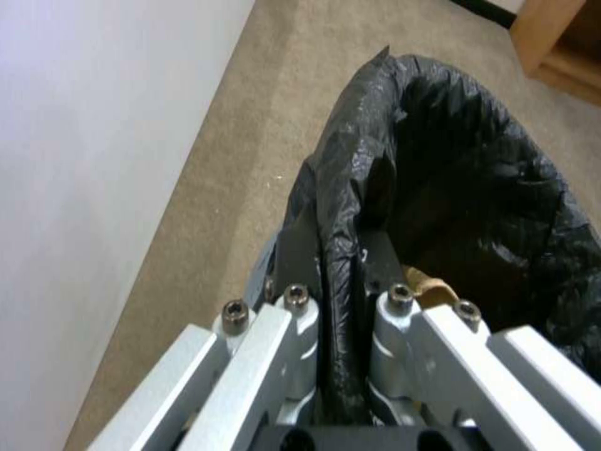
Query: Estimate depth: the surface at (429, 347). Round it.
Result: About 3 inches.
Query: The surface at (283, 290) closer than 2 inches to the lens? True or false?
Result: false
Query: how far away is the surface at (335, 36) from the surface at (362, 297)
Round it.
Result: 43 inches or so.
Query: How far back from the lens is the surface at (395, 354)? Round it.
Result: Depth: 3 inches.
